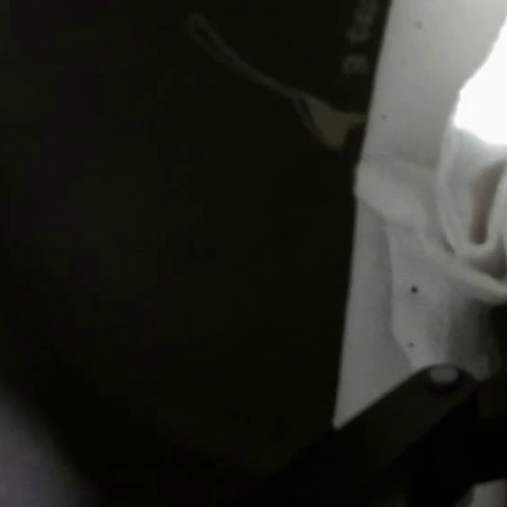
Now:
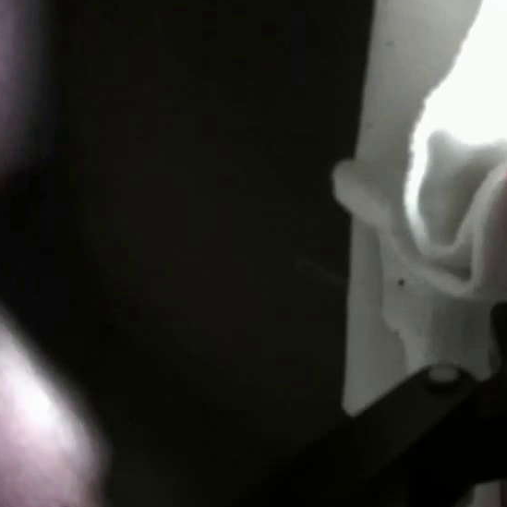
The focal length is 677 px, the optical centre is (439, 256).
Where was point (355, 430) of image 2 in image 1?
on the gripper
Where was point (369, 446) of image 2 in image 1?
on the gripper
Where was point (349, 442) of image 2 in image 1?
on the gripper
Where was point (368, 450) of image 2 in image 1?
on the gripper
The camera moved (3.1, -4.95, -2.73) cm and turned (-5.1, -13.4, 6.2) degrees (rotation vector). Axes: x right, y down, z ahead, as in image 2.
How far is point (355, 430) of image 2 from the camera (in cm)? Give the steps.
Same point in image 1: it moves with the camera, so can't triangulate
Depth by eye ≈ 10.6 cm
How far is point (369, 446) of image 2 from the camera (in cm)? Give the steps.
Same point in image 1: it moves with the camera, so can't triangulate
Depth by eye ≈ 10.2 cm
